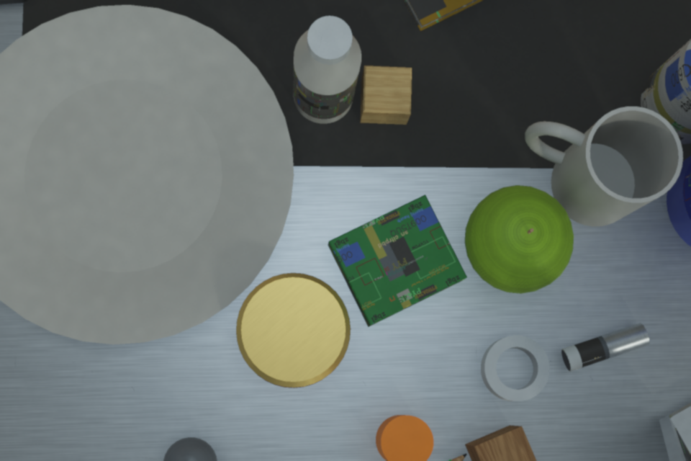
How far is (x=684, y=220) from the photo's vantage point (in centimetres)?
91.4

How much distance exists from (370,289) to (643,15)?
1.045 ft

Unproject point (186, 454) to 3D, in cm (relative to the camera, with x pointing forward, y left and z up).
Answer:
(86.1, 11.5, -16.1)

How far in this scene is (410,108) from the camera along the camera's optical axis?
90.8cm

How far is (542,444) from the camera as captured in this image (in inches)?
35.90

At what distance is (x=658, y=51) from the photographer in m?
0.961

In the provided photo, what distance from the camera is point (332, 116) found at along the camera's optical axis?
919 millimetres

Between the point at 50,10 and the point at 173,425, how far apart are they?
339 millimetres

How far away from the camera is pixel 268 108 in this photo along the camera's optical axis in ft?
3.024

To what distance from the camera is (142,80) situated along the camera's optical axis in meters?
0.933

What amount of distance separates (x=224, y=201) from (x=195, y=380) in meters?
0.139

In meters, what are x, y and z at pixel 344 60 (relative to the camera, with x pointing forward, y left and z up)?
(0.816, 0.001, 0.117)

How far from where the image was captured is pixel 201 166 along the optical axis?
92.6 centimetres

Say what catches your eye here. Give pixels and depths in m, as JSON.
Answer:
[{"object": "box", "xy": [396, 260], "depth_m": 0.901}, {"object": "bottle", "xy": [326, 70], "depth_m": 0.820}]

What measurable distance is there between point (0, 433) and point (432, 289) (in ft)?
1.120

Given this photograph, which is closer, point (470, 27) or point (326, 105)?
point (326, 105)
